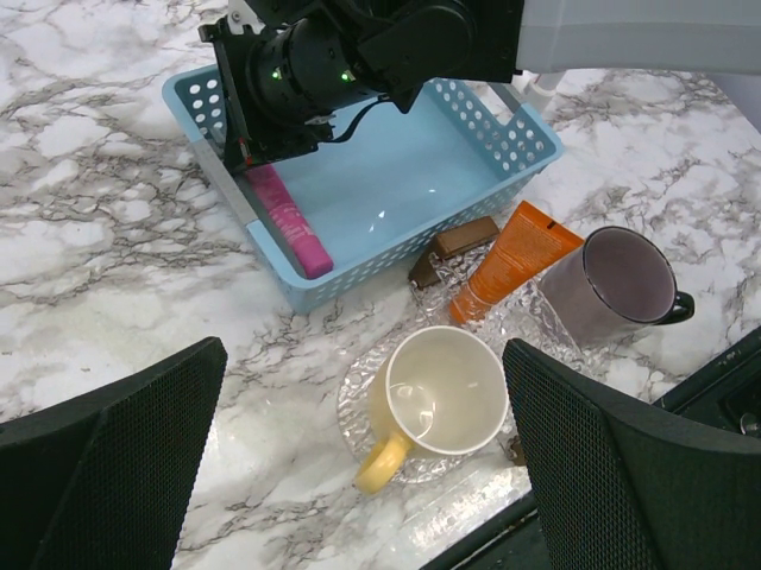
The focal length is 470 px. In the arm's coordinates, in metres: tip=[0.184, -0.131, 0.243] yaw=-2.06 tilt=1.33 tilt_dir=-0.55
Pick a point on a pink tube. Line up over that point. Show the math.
Pink tube: pixel (268, 187)
Where the gripper would land: (306, 447)
Offset right in the image ≈ -0.051 m
Offset up in the image ≈ 0.214 m
Image right, in the arm's axes = (cos(yaw), sin(yaw)) = (cos(-2.06), sin(-2.06)) = (-0.470, -0.883)
Image up, in the arm's axes = (-sin(yaw), cos(yaw)) = (0.883, -0.470)
Move = offset right · image right + offset up · image up = -0.051 · (-0.470, -0.883) + 0.214 · (0.883, -0.470) = (0.213, -0.056) m
Goal = tip + move = (0.184, -0.131) + (0.213, -0.056) = (0.397, -0.187) m
Distance to move = √(0.213² + (-0.056)²) = 0.220 m
Lined up to begin with (within 0.02 m)? 0.220 ≥ 0.02, so no
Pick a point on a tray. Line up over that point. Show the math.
Tray: pixel (432, 169)
Where the gripper would land: (306, 447)
Offset right in the image ≈ 0.110 m
Offset up in the image ≈ 0.282 m
Image right, in the arm's axes = (cos(yaw), sin(yaw)) = (cos(-2.06), sin(-2.06)) = (-0.470, -0.883)
Image up, in the arm's axes = (-sin(yaw), cos(yaw)) = (0.883, -0.470)
Move = offset right · image right + offset up · image up = 0.110 · (-0.470, -0.883) + 0.282 · (0.883, -0.470) = (0.197, -0.230) m
Goal = tip + move = (0.184, -0.131) + (0.197, -0.230) = (0.381, -0.361) m
Distance to move = √(0.197² + (-0.230)²) = 0.303 m
Lined up to begin with (within 0.02 m)? 0.303 ≥ 0.02, so no
